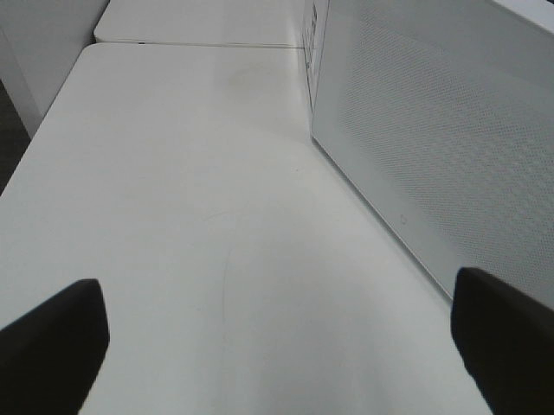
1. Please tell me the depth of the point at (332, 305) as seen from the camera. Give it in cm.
39
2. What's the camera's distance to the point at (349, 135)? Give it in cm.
46
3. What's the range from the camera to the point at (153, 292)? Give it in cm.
39
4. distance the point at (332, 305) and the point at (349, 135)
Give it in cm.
18
